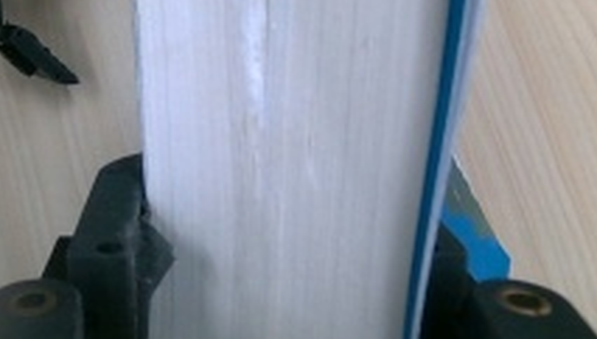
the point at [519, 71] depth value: 345 mm
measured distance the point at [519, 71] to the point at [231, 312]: 295 mm
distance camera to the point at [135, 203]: 87 mm
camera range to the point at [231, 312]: 87 mm
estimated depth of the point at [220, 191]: 84 mm
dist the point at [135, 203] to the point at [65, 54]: 235 mm
